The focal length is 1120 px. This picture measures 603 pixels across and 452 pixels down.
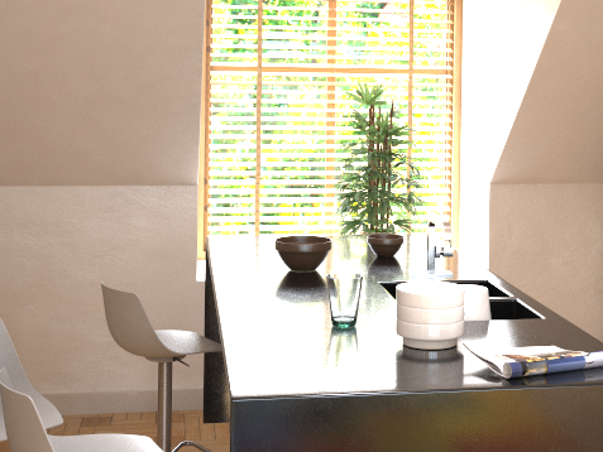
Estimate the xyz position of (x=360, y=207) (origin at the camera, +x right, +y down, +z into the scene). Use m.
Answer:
(0.30, -0.09, 5.62)

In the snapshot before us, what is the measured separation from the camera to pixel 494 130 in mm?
5510

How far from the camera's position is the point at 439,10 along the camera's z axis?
6073 millimetres

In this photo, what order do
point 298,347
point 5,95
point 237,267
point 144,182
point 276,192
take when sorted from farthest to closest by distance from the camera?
point 276,192
point 144,182
point 5,95
point 237,267
point 298,347

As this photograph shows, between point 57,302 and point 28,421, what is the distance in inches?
109

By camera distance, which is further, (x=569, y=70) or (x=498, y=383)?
(x=569, y=70)

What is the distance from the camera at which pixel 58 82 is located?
15.6 ft

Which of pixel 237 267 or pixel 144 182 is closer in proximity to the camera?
pixel 237 267

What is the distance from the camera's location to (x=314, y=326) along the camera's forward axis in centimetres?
320

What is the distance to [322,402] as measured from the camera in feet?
8.34

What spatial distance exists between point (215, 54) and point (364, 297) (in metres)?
2.69

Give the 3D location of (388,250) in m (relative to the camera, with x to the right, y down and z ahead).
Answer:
(0.34, 0.09, 4.35)

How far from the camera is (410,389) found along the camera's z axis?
8.44ft

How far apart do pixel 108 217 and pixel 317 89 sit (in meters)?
1.41

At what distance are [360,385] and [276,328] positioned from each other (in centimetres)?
61

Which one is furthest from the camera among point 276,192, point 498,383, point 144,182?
point 276,192

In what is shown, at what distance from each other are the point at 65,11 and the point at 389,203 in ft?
7.18

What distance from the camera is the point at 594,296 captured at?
577 cm

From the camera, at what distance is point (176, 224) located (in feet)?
18.0

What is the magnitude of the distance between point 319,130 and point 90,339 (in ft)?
5.21

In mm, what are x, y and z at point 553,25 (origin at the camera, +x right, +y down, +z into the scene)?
(1063, -841, 4617)

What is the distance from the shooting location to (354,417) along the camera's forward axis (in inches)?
101

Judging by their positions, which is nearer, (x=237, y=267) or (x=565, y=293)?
(x=237, y=267)
